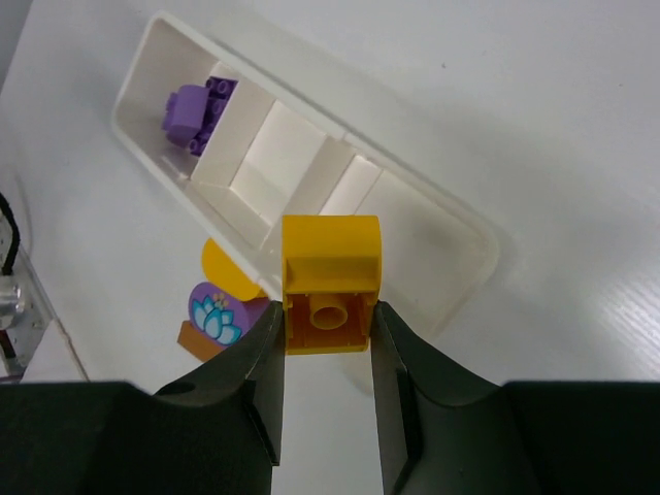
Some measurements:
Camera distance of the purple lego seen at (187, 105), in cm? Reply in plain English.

From the lens, the purple lego seen at (187, 105) is about 29.5 centimeters away.

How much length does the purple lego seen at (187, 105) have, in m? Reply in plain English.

The object referred to as the purple lego seen at (187, 105) is roughly 0.050 meters long.

